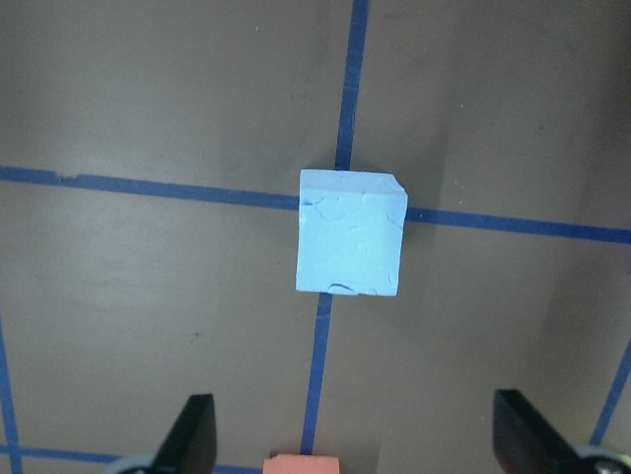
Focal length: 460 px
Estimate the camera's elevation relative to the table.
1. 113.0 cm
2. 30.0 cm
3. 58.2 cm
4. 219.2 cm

2.

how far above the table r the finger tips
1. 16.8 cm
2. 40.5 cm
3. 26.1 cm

1.

